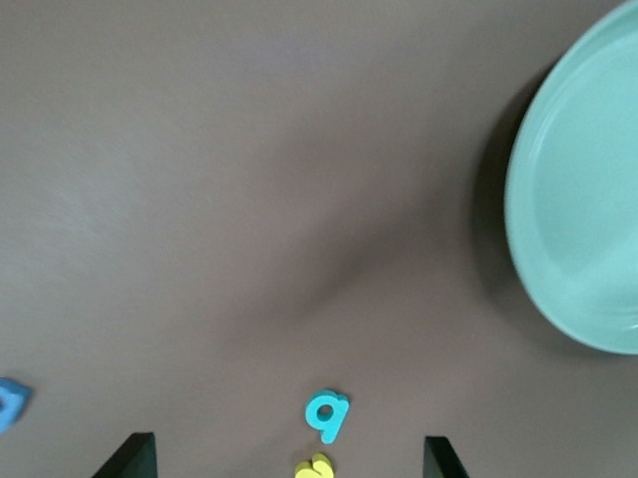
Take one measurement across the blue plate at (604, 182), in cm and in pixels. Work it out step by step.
True size ≈ 17.8 cm
Edge pixels: (603, 19), (603, 349)
Apparent size = 349 − 19 = 330 px
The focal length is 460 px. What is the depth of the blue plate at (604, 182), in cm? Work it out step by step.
Distance = focal length × true size / apparent size = 460 × 17.8 / 330 = 24.8 cm
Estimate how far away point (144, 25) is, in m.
0.223
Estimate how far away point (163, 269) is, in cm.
25.6
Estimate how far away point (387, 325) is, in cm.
27.9
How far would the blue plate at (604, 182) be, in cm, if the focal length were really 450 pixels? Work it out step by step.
Distance = focal length × true size / apparent size = 450 × 17.8 / 330 = 24.3 cm
